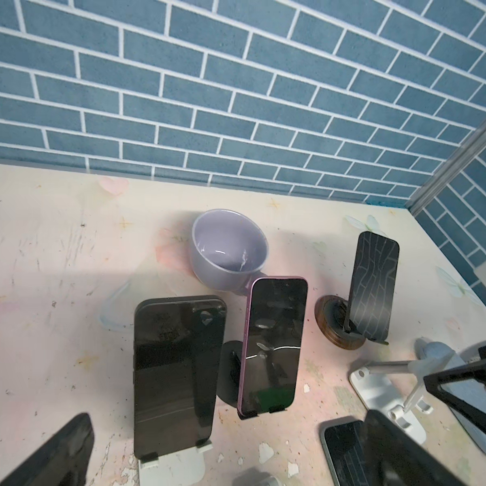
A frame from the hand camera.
compared to the purple-edged phone near <277, 294>, the black phone near <180, 325> is more to the left in this shot.
In the photo, the purple-edged phone near <277, 294> appears, relative to the white stand near <177, 468>, more to the right.
Sliding the white stand near <177, 468> over to the purple-edged phone near <277, 294> would move it in the image in this vertical direction: up.
